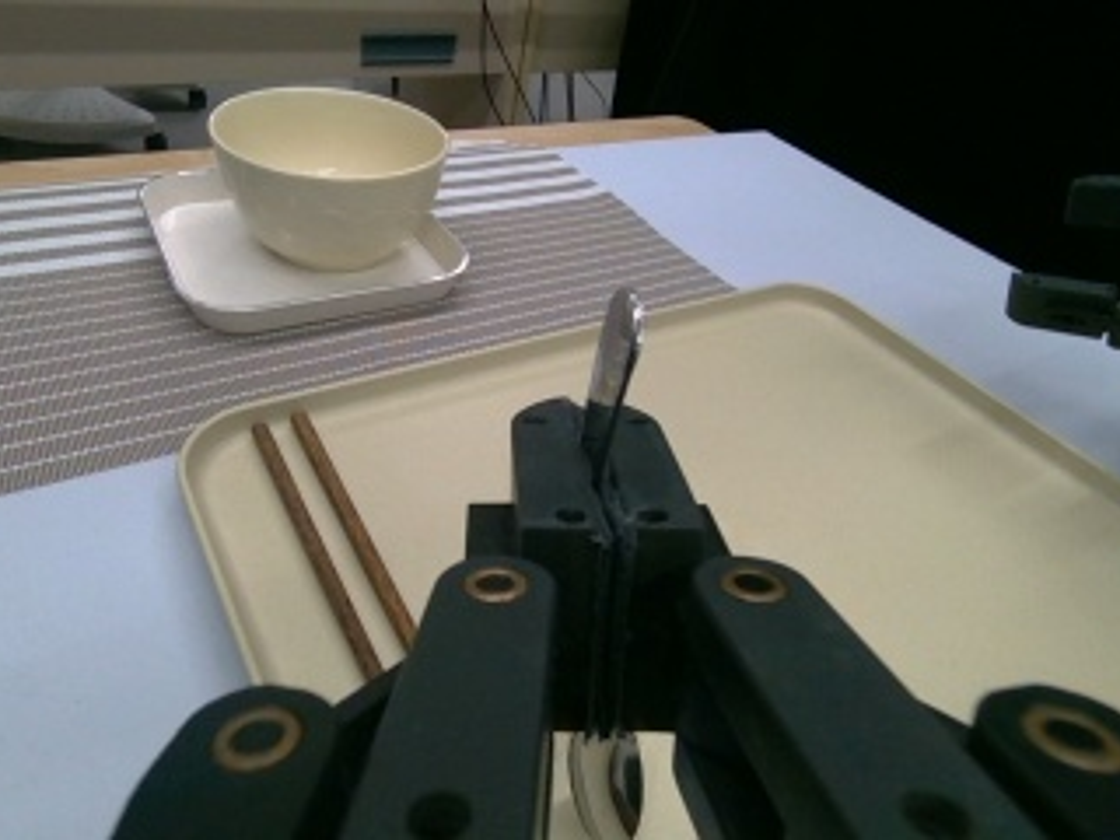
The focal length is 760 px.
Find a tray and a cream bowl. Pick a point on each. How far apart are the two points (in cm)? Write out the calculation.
Tray: at (250, 292), depth ≈ 38.5 cm
Cream bowl: at (334, 152), depth ≈ 44.1 cm
Offset across the image ≈ 9.6 cm
Depth offset = 44.1 - 38.5 = 5.6 cm
Total distance = √(offset across the image² + depth offset²) = √(9.6² + 5.6²) = 11.1 cm
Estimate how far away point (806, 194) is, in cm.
60.6
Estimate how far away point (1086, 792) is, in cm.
5.0
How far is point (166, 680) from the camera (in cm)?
22.7
